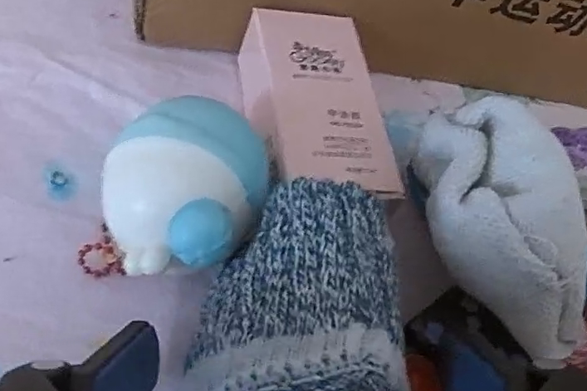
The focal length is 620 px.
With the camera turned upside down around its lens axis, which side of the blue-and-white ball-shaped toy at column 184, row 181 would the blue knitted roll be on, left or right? left
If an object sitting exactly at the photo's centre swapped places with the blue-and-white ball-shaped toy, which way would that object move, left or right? left
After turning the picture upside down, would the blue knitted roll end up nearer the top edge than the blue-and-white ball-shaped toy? yes
